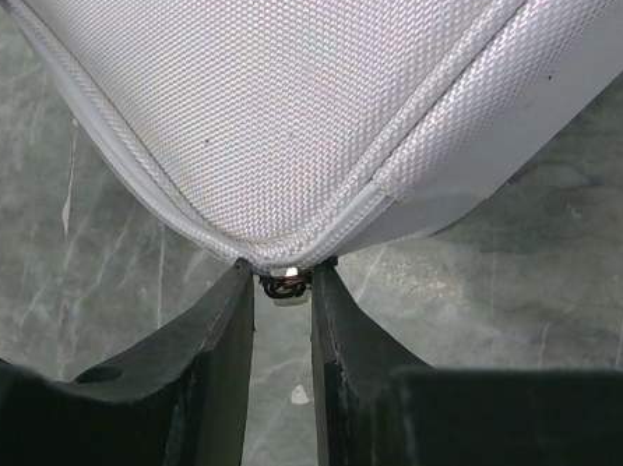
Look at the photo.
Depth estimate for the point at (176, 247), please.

0.277 meters

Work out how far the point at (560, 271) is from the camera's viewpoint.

0.186 meters

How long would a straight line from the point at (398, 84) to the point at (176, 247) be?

0.192 meters

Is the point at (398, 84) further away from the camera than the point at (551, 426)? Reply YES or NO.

YES

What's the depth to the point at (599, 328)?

0.183 meters

